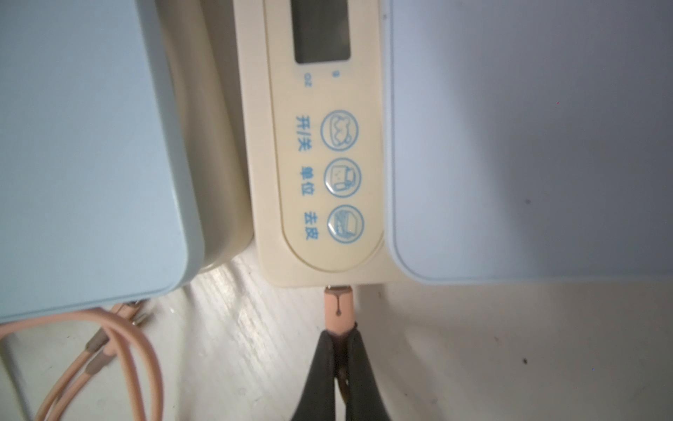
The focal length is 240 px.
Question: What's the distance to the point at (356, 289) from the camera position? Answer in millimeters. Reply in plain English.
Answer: Seen from the camera, the point at (356, 289) lies at a depth of 105 millimeters.

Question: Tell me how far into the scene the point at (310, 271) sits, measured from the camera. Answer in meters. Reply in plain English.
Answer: Along the camera's viewing axis, the point at (310, 271) is 0.081 meters out.

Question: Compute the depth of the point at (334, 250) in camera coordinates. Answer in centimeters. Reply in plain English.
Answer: Measured from the camera, the point at (334, 250) is 8.0 centimeters away.

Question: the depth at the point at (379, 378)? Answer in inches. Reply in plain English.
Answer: Seen from the camera, the point at (379, 378) lies at a depth of 4.3 inches.

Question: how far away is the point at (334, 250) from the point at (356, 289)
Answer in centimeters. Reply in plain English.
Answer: The point at (356, 289) and the point at (334, 250) are 3.3 centimeters apart.

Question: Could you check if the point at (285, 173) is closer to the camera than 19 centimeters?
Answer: Yes.

